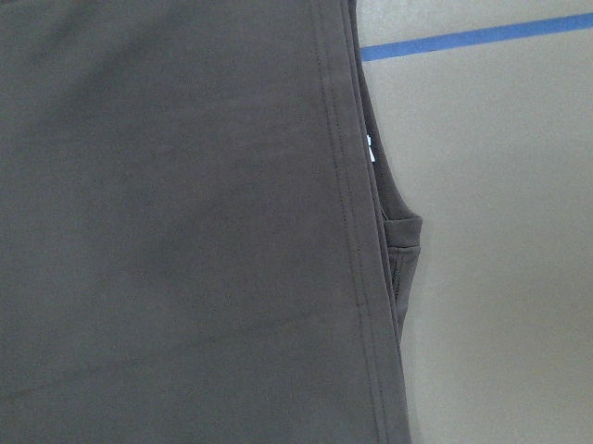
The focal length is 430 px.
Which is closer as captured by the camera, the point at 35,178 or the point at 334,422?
the point at 334,422

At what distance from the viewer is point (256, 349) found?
285 mm

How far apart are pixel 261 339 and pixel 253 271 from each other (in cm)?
4.5

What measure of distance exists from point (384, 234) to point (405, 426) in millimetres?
125

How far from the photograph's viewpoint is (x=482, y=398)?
0.28 metres

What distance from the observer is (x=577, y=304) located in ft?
0.91

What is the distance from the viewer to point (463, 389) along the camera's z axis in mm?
277

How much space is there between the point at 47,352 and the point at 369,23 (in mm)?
318

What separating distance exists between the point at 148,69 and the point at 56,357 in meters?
0.21

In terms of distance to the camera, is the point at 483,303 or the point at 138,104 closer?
the point at 483,303

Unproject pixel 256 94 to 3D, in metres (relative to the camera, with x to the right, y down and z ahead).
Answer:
(-0.029, -0.087, 0.295)

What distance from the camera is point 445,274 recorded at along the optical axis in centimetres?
28.2

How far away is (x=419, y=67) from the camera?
0.29 m

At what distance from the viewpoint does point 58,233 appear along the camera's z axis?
298mm

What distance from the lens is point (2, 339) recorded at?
0.30 m

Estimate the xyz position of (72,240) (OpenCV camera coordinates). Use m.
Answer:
(-0.156, 0.014, 0.298)

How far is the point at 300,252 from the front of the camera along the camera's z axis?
0.29m

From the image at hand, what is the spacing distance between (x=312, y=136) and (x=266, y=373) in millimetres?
162

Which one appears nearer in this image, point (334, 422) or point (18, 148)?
point (334, 422)

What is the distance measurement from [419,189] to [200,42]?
7.20 inches

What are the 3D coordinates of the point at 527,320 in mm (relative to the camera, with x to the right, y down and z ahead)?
(149, 65, 277)
